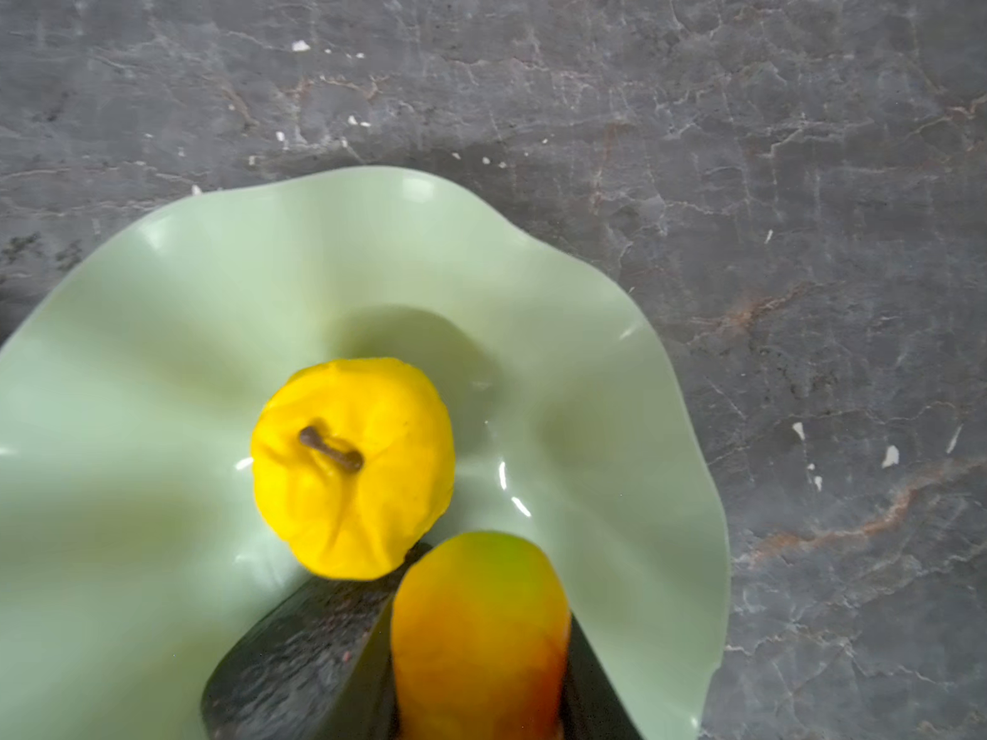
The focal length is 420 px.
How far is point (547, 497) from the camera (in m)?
0.168
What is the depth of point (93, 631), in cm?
13.5
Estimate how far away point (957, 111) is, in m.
0.206
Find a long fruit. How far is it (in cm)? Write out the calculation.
Position in the image: (481, 618)
Edges: (390, 642), (569, 642)
Apparent size = 569 - 390 = 179 px
True size: about 3.1 cm
Depth = focal length * true size / apparent size = 420 * 3.1 / 179 = 7.3 cm
